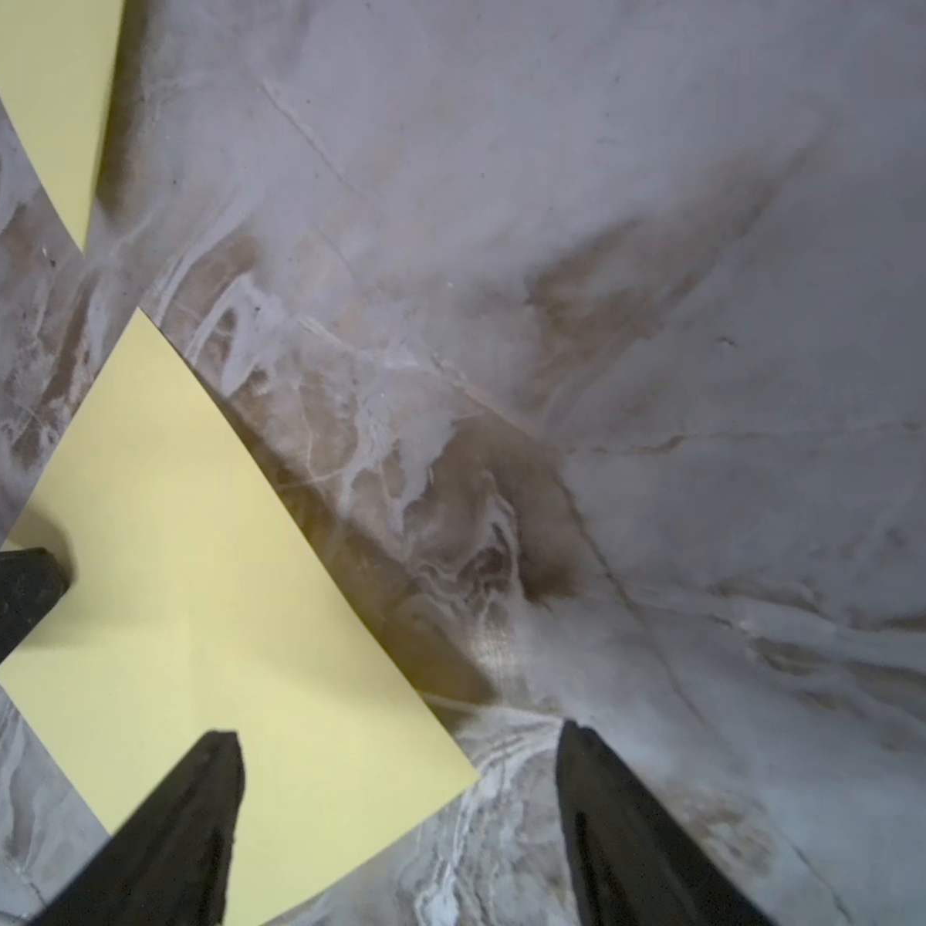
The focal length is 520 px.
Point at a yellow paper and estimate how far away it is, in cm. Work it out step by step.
Position in the image: (203, 631)
Endpoints: (49, 461), (342, 875)
Size in the image = √((342 − 49)² + (875 − 461)²) = 507 px
Physical size ≈ 15.0 cm
Distance from the camera = focal length × physical size ÷ size in the image = 520 × 15.0 ÷ 507 = 15.4 cm
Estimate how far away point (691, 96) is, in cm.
9.9
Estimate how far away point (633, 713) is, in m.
0.12
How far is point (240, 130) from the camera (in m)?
0.13
